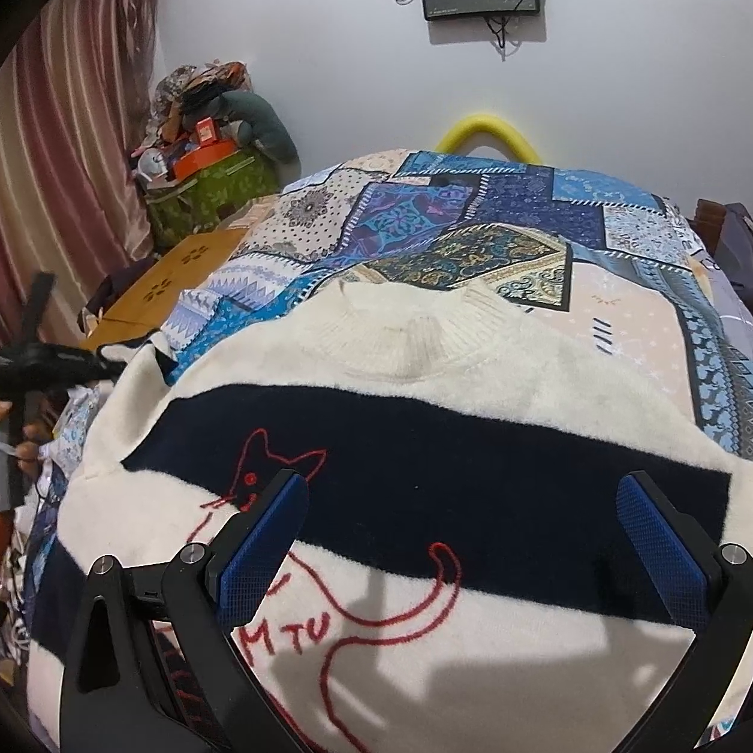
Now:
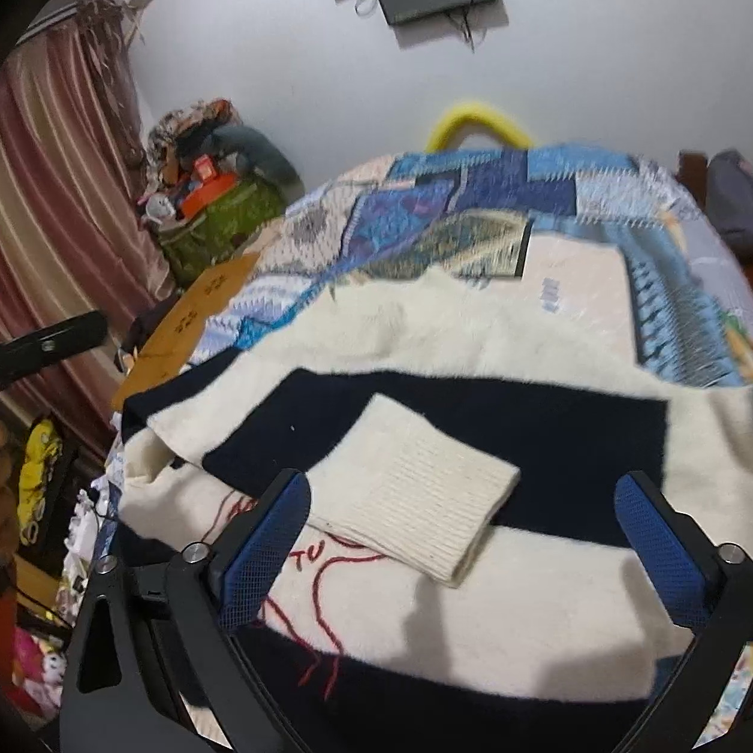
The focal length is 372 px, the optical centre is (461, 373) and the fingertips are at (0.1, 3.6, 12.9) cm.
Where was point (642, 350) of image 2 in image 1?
[700, 413]
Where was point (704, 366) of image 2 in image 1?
out of view
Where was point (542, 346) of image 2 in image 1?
[606, 397]
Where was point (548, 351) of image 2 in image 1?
[613, 404]
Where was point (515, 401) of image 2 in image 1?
[573, 455]
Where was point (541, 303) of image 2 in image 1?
[595, 344]
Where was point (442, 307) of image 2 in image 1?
[489, 332]
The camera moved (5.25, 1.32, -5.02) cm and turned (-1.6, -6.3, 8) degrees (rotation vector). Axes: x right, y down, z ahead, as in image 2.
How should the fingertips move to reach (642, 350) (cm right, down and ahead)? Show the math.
Same point in image 1: (700, 413)
Lens distortion: too large to triangulate
Estimated depth ≈ 23.5 cm
Right of the camera ≈ 12.5 cm
Down from the camera ≈ -1.6 cm
Offset = (right, down, depth) - fingertips = (12.5, -1.6, 23.5) - (0.1, 3.6, 12.9) = (12.4, -5.2, 10.6) cm
Between the fingers? no
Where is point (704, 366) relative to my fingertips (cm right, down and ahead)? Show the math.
Same point in image 1: out of view, so can't triangulate
Estimated depth ≈ 21.3 cm
Right of the camera ≈ 16.5 cm
Down from the camera ≈ -0.5 cm
Offset = (right, down, depth) - fingertips = (16.5, -0.5, 21.3) - (0.1, 3.6, 12.9) = (16.4, -4.1, 8.4) cm
Between the fingers? no
